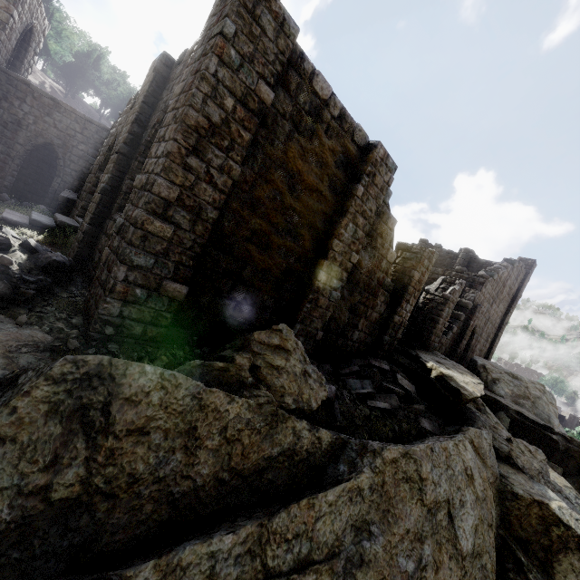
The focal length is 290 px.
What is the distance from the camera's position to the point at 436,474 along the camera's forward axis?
6191 mm

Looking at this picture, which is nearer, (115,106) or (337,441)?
(337,441)

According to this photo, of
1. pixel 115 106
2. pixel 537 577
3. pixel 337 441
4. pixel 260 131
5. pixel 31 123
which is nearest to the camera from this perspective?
pixel 337 441

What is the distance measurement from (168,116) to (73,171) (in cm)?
1553

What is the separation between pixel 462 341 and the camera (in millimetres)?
18984

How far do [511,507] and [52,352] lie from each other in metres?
12.3

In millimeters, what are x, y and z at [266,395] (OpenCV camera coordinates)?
(-409, 1867, 5129)

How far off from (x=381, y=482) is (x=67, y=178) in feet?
69.4

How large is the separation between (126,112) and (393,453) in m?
15.9

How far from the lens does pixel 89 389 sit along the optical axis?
3760 millimetres

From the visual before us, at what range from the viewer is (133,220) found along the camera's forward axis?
5141 mm

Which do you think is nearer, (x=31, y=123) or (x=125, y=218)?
(x=125, y=218)

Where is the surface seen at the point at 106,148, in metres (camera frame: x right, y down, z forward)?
(-8.55, -6.61, 13.51)

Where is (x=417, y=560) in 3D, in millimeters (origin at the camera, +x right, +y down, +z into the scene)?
(2305, 4897, 5250)

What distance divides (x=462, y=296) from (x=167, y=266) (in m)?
19.5

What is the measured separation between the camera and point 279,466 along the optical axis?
5.09 metres

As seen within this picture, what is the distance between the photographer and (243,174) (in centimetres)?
630

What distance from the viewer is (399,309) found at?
474 inches

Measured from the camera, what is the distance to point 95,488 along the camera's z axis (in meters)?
3.53

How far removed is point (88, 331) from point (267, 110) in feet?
18.5

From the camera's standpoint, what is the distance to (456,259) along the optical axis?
29.7 meters

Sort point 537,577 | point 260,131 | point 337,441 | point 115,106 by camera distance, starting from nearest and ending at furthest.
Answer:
point 337,441 < point 260,131 < point 537,577 < point 115,106

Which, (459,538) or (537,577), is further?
(537,577)
